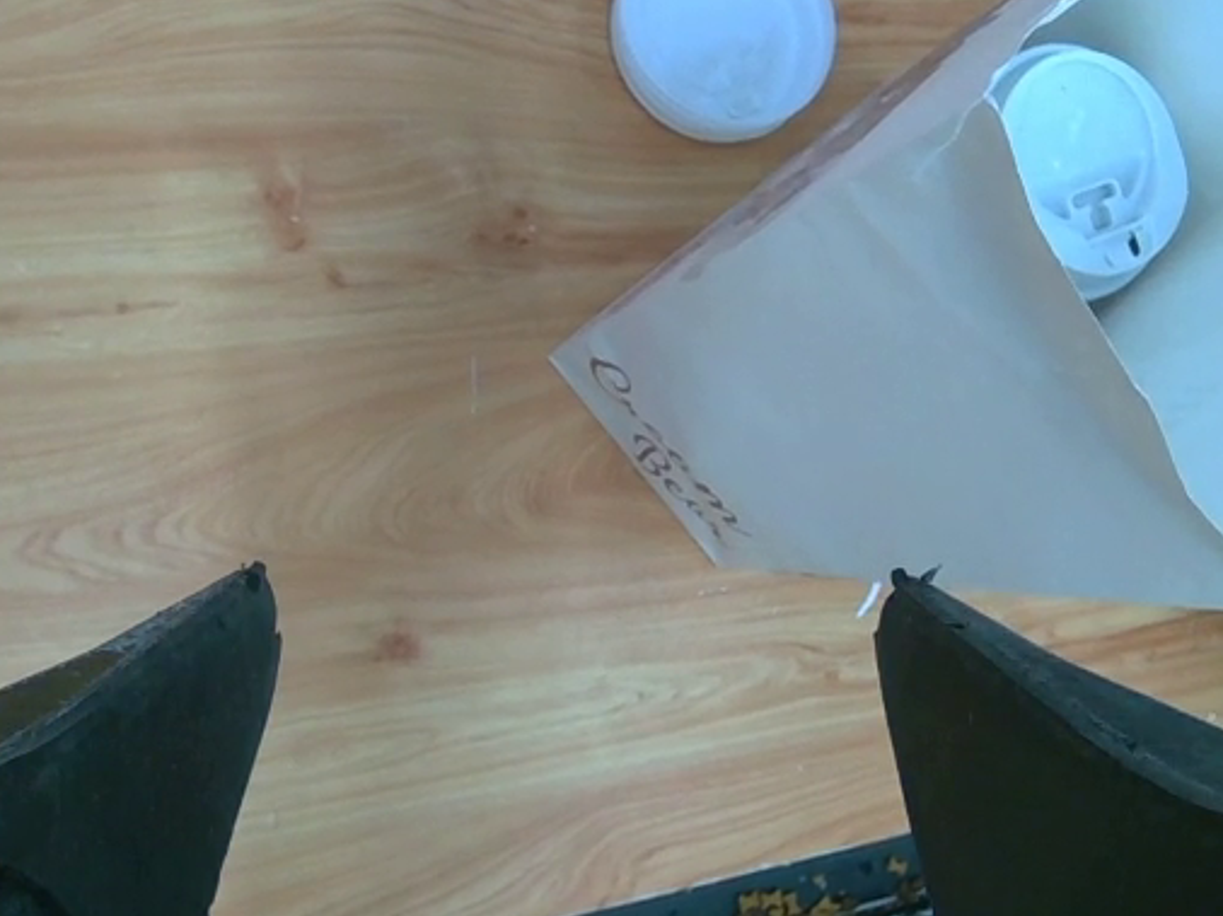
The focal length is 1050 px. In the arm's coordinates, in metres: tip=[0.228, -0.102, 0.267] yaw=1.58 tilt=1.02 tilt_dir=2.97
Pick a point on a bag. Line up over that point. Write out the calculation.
Bag: at (931, 341)
Going straight down, the gripper lands at: (383, 586)
Gap right in the picture ≈ 0.086 m
Gap up in the picture ≈ 0.052 m
Picture right, in the arm's axes = (cos(yaw), sin(yaw)) = (cos(1.58), sin(1.58)) = (-0.009, 1.000)
Picture up, in the arm's axes = (-sin(yaw), cos(yaw)) = (-1.000, -0.009)
Move = gap right · picture right + gap up · picture up = 0.086 · (-0.009, 1.000) + 0.052 · (-1.000, -0.009) = (-0.053, 0.086) m
Goal = tip + move = (0.228, -0.102) + (-0.053, 0.086) = (0.175, -0.016) m
Distance to move = √((-0.053)² + 0.086²) = 0.101 m
Lined up before moving (within 0.02 m)? 0.101 ≥ 0.02, so no
